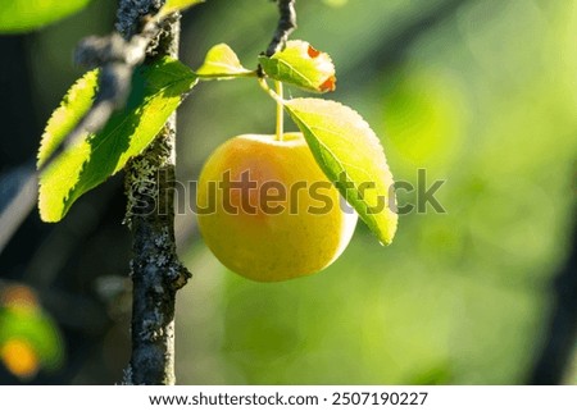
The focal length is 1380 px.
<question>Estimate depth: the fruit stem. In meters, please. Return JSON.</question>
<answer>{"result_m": 0.346}</answer>
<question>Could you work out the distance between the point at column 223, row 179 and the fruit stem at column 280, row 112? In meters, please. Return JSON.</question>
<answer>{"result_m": 0.023}</answer>
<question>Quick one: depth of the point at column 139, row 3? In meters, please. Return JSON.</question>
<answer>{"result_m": 0.319}</answer>
